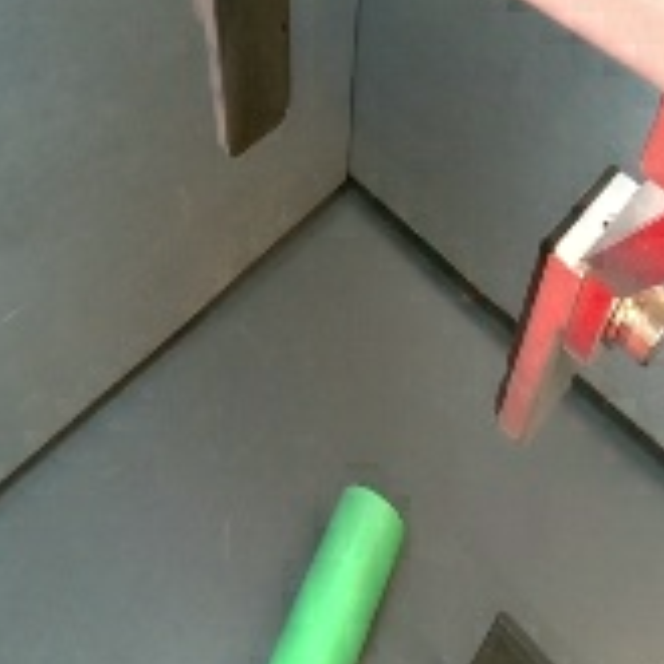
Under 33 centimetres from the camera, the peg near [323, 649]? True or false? True.
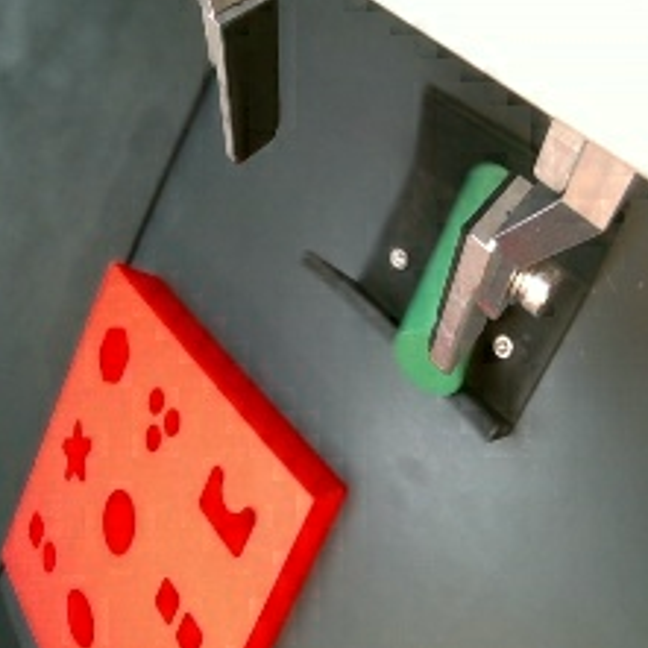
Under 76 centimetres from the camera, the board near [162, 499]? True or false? True.
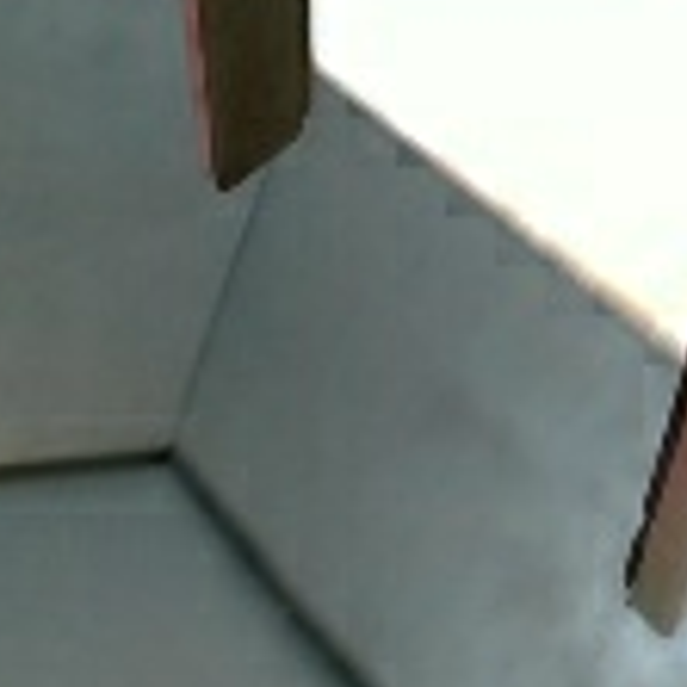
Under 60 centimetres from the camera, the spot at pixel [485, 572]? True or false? True.
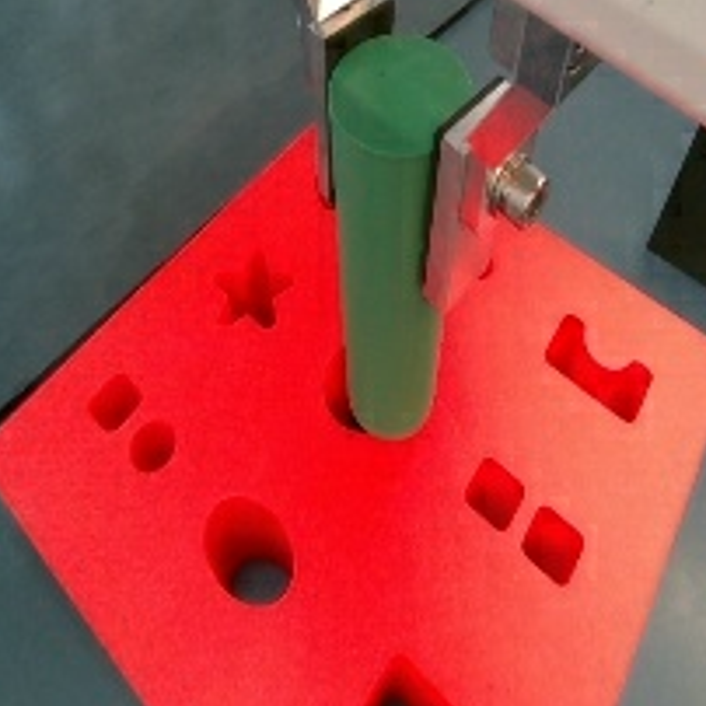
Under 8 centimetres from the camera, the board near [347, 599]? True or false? False.
